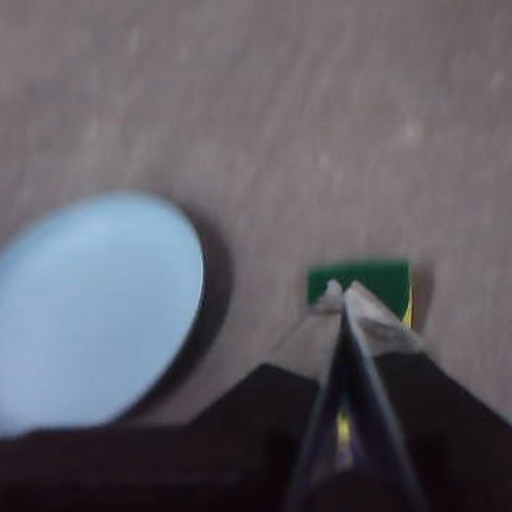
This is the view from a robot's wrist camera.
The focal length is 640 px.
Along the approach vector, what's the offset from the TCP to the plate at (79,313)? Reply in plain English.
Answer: Projected onto the approach axis, the distance from the fingertips to the plate at (79,313) comes to 0.30 m.
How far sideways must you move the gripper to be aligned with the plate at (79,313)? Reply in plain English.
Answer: Compared with the fingertips, the plate at (79,313) sits off to the side by 0.20 m left.
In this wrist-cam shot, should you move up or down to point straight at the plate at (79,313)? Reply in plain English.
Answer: Judging by the wrist camera, the tool tip reaches alignment with the plate at (79,313) by moving down.
